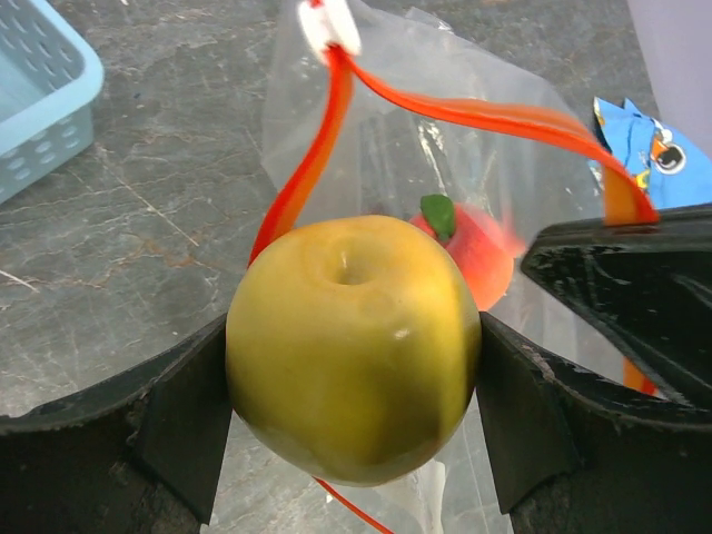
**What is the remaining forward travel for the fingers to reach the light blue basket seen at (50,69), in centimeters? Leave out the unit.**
14.4

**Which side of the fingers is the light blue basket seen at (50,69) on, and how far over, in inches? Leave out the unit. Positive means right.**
-6.3

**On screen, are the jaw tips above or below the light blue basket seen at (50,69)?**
below

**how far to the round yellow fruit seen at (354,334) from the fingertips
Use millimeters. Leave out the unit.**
52

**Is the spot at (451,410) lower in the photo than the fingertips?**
yes

